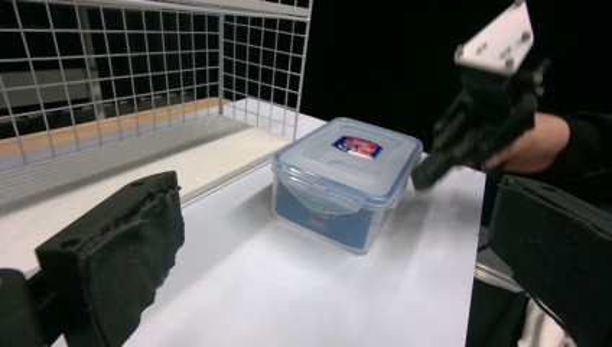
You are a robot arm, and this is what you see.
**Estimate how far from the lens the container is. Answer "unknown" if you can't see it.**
About 287 mm

